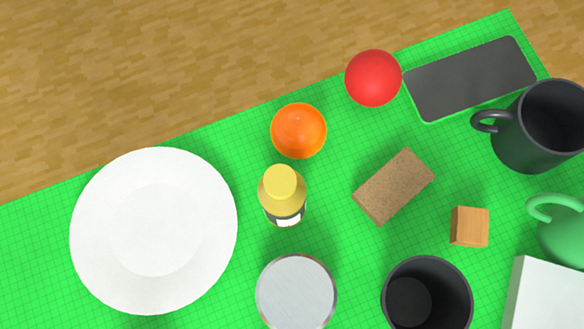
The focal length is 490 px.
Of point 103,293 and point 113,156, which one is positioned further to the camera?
point 113,156

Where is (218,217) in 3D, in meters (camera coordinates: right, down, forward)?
(-0.082, 0.059, 0.545)

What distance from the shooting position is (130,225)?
552 millimetres

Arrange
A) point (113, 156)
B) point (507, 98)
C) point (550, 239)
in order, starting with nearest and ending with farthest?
point (550, 239) < point (507, 98) < point (113, 156)

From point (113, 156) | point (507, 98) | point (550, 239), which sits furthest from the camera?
point (113, 156)

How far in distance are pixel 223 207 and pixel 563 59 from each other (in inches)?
55.85

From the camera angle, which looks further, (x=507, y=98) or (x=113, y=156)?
(x=113, y=156)

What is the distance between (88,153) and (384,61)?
120.0 centimetres

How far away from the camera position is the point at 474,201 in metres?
0.555

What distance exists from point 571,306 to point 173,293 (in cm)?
41.2

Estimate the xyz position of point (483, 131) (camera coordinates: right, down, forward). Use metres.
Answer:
(0.220, -0.038, 0.556)

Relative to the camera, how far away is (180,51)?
5.175 feet

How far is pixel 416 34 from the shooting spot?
5.169ft

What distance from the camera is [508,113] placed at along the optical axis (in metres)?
0.511

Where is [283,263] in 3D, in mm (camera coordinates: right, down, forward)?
(-9, 103, 506)

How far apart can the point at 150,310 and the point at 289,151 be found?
225 millimetres

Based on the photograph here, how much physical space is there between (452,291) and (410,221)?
0.333 ft

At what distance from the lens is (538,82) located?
0.511 metres

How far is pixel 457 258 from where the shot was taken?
1.766ft

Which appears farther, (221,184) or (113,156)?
(113,156)

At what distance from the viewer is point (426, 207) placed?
0.554 m

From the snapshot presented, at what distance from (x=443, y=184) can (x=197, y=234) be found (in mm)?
287

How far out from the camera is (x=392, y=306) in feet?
1.712
